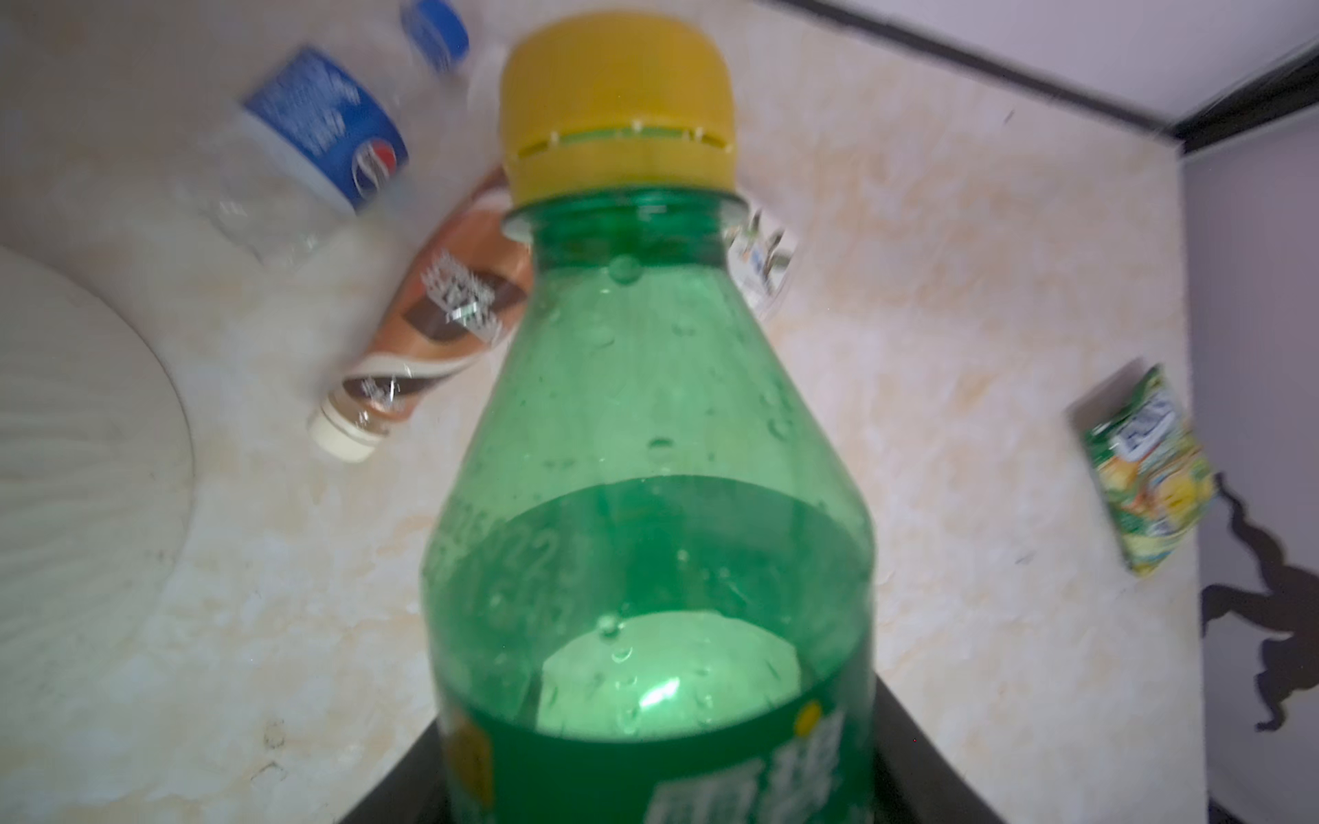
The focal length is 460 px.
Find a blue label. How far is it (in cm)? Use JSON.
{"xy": [313, 104], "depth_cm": 20.5}
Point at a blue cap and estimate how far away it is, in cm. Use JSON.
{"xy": [428, 32], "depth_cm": 24.3}
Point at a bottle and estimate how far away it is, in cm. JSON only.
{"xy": [304, 156], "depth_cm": 20.5}
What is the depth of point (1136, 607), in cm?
45.5
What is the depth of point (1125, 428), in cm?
43.1
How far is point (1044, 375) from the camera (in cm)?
43.0
